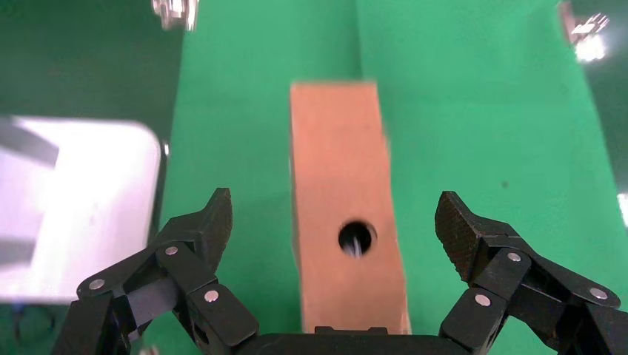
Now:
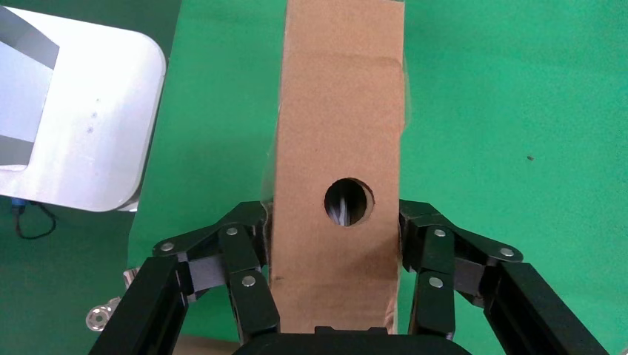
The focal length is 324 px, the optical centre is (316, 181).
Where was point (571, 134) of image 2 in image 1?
[537, 159]
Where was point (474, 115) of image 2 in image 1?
[447, 155]
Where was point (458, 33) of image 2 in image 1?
[418, 88]
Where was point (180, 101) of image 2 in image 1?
[179, 181]
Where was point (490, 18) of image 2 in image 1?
[443, 73]
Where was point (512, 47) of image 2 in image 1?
[467, 93]
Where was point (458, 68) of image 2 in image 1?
[424, 117]
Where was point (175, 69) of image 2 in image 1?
[177, 150]
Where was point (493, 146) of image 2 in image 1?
[471, 179]
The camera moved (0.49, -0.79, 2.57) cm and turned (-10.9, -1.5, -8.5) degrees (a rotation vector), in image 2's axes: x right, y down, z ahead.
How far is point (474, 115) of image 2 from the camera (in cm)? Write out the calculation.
Same point in image 1: (447, 155)
Lens distortion: small
Corrected for the turn = (447, 155) rotated by (10.9, 1.5, 8.5) degrees = (468, 112)
Disparity in x = 468 − 474 = -6 px, too small to triangulate
Depth ≈ 40.4 cm
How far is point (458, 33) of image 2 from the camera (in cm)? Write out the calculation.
Same point in image 1: (418, 88)
Lens distortion: small
Corrected for the turn = (418, 88) rotated by (10.9, 1.5, 8.5) degrees = (454, 34)
Disparity in x = 454 − 458 = -4 px, too small to triangulate
Depth ≈ 41.9 cm
